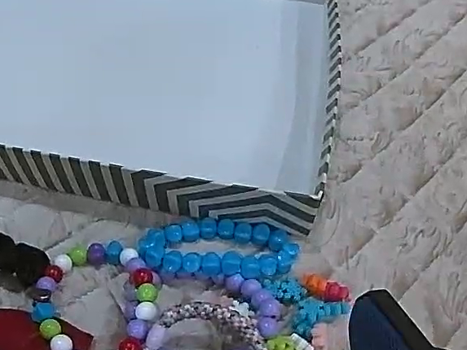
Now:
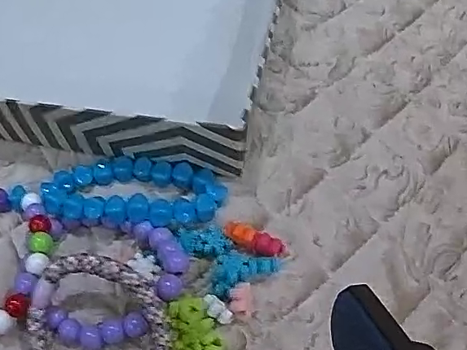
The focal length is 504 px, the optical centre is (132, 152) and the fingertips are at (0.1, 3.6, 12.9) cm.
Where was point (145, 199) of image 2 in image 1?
[238, 256]
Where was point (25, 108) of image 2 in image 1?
[127, 173]
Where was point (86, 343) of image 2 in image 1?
out of view
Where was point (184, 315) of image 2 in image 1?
out of view
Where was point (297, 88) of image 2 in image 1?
[347, 159]
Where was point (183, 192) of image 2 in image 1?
[260, 248]
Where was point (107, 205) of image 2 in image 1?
[203, 260]
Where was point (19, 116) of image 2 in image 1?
[117, 179]
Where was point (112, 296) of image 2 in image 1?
[209, 338]
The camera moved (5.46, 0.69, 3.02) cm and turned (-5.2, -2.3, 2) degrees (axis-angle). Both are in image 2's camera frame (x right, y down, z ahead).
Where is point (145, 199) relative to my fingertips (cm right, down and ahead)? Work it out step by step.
Match in image 1: (238, 256)
Lens distortion: small
Corrected for the turn = (238, 256) rotated by (5.2, 2.3, -2) degrees = (260, 206)
Disparity in x = 260 - 145 = 115 px
Pixels from centre = 260 - 132 = 128 px
Depth = (focal length * move right - pixels from centre * move ahead) / disparity = (504 * 5.46 - 128 * 3.02) / 115 = (2751.84 - 386.56) / 115 = 2365.28 / 115 = 20.6 cm
Right of the camera = (x - centre x) * depth / focal length = (145 - 132) * 20.6 / 504 = 0.5 cm
Down from the camera = (y - centre y) * depth / focal length = (199 - 152) * 20.6 / 504 = 1.9 cm
From the fingertips = (right, down, depth) - fingertips = (0.5, 1.9, 20.6) - (0.1, 3.6, 12.9) = (0.4, -1.7, 7.7) cm
Would the fingertips close on that exact spot? no
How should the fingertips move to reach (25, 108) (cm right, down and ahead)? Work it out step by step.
Match in image 1: (127, 173)
Lens distortion: small
Corrected for the turn = (127, 173) rotated by (5.2, 2.3, -2) degrees = (147, 127)
Disparity in x = 147 - 25 = 122 px
Pixels from centre = 147 - 132 = 15 px
Depth = (focal length * move right - pixels from centre * move ahead) / disparity = (504 * 5.46 - 15 * 3.02) / 122 = (2751.84 - 45.3) / 122 = 2706.54 / 122 = 22.2 cm
Right of the camera = (x - centre x) * depth / focal length = (25 - 132) * 22.2 / 504 = -4.7 cm
Down from the camera = (y - centre y) * depth / focal length = (108 - 152) * 22.2 / 504 = -1.9 cm
From the fingertips = (right, down, depth) - fingertips = (-4.7, -1.9, 22.2) - (0.1, 3.6, 12.9) = (-4.8, -5.5, 9.3) cm
Would the fingertips close on that exact spot? no
